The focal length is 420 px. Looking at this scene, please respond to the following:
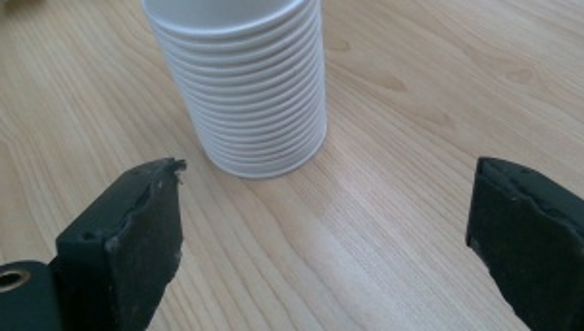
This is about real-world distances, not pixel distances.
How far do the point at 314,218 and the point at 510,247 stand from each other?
0.13 meters

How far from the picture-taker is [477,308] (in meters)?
0.17

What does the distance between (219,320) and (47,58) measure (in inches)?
9.41

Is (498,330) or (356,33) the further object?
(356,33)

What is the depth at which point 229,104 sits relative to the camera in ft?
0.59

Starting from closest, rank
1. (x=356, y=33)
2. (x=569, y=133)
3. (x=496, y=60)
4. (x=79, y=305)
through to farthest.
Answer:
(x=79, y=305) < (x=569, y=133) < (x=496, y=60) < (x=356, y=33)

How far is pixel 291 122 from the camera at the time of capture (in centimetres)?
19.6

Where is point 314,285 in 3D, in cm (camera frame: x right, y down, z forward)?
(1.0, 5.4, 18.7)

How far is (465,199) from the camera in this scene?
0.671ft

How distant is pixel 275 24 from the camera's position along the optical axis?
152 mm

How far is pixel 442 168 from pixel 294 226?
0.270 feet

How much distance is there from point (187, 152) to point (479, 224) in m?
0.18

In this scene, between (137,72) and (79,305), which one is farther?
(137,72)

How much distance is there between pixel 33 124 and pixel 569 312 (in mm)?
292

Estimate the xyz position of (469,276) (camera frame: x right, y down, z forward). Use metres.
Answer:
(0.078, 0.048, 0.183)

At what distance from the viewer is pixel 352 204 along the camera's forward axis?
209 millimetres

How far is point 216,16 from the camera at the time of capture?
0.14 metres

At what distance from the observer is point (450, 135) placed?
0.23 meters

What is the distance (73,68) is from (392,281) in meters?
0.26

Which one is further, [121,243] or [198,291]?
[198,291]

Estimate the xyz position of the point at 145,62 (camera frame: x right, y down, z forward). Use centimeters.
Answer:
(-10.2, -7.2, 28.8)

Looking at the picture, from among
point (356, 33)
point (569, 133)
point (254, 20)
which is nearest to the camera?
point (254, 20)

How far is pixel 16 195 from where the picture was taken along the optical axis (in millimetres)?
233
